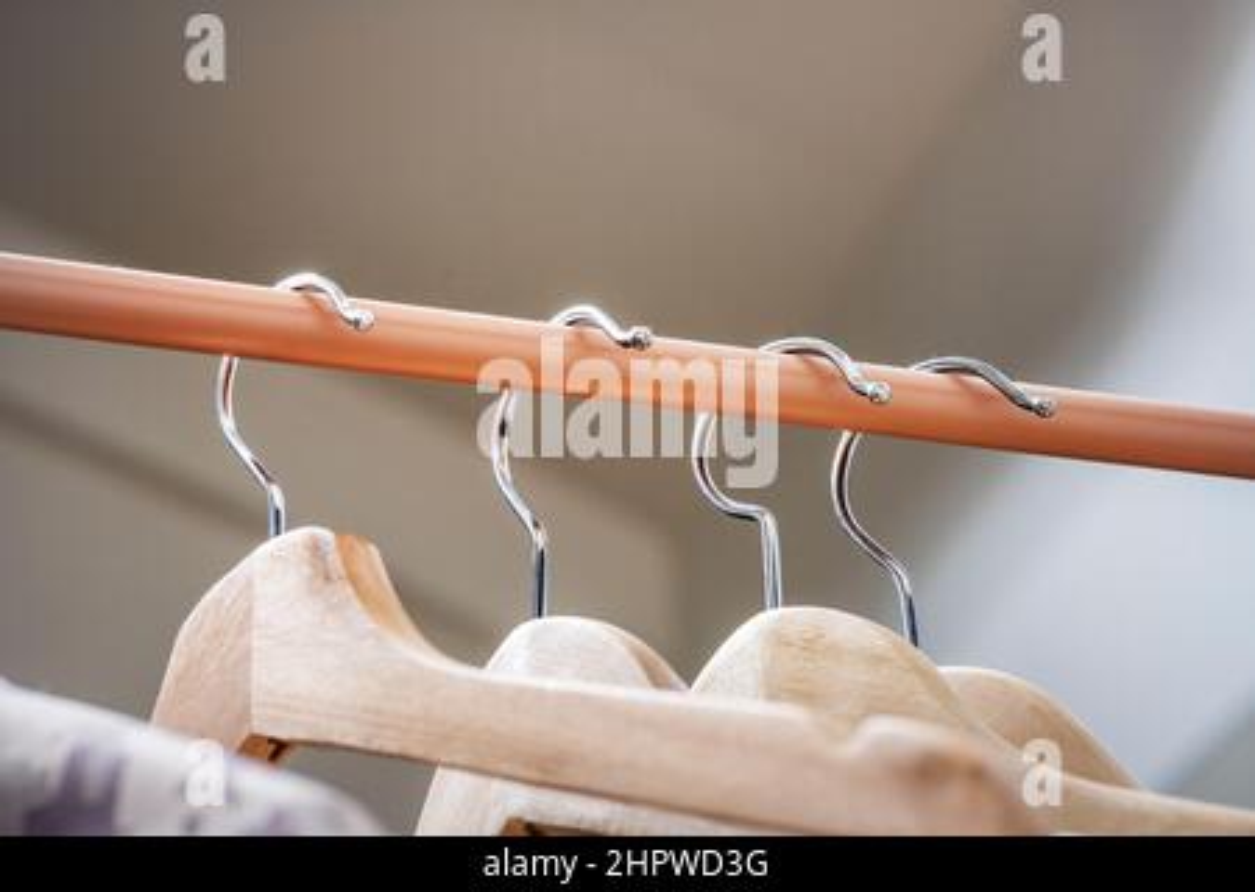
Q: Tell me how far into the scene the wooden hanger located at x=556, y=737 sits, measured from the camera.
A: Approximately 61.9 cm
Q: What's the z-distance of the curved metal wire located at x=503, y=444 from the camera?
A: Approximately 85.1 cm
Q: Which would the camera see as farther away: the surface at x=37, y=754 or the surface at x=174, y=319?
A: The surface at x=174, y=319
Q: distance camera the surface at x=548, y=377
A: Approximately 80.8 cm
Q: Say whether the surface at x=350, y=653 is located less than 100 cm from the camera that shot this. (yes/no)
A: Yes
